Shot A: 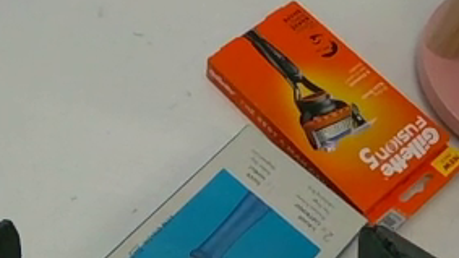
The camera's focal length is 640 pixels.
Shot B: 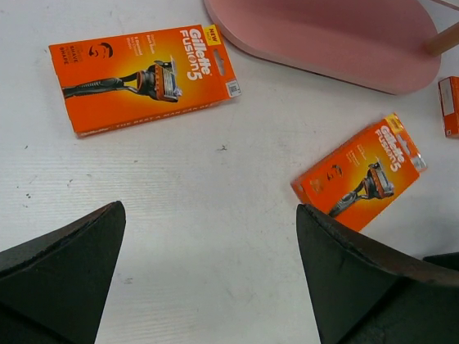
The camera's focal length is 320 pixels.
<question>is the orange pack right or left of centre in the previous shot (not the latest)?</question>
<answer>right</answer>
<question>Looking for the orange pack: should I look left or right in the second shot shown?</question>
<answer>left</answer>
